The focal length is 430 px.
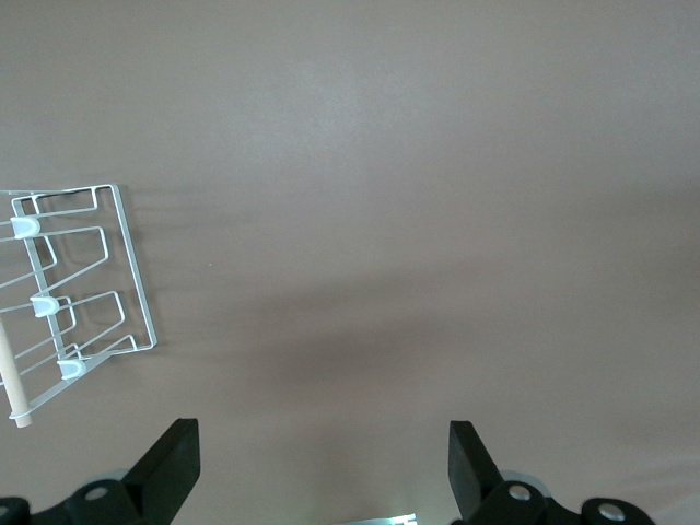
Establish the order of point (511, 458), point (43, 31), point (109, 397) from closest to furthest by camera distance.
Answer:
point (43, 31) < point (109, 397) < point (511, 458)

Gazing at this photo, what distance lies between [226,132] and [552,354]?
548mm

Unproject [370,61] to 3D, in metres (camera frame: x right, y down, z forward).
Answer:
(0.021, -0.257, 0.528)

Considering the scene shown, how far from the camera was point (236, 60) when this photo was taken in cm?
52.2

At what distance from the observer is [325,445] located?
633mm

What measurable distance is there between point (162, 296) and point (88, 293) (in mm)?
100

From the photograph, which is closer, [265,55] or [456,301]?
[265,55]

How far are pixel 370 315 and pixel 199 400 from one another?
0.277 m

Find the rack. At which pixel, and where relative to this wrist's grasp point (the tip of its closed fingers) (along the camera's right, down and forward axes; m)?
(76, 290), offset (-0.367, -0.031, 0.408)

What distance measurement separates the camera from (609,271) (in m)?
0.593

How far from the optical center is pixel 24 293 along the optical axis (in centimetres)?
56.9

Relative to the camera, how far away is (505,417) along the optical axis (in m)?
0.633

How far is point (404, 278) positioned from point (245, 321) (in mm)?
228

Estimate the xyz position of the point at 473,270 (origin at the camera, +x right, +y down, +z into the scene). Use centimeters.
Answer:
(16.5, 0.5, 58.6)

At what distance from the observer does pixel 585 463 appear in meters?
0.653

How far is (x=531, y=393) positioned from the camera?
0.626m

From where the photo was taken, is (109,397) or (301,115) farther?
(109,397)

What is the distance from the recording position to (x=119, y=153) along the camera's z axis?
1.770ft
